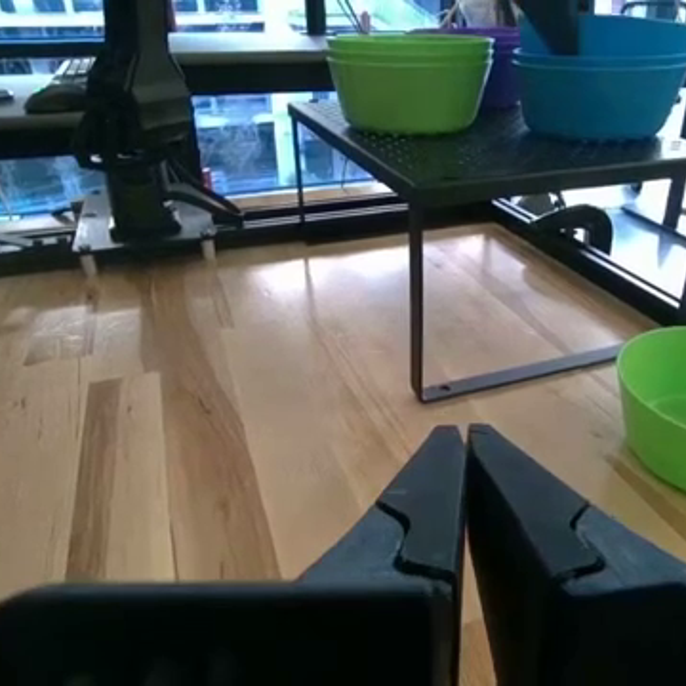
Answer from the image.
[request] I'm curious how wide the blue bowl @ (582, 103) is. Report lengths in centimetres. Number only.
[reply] 4.4
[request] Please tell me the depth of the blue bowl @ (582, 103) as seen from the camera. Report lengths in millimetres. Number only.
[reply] 398
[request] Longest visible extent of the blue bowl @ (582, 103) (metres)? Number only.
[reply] 0.097
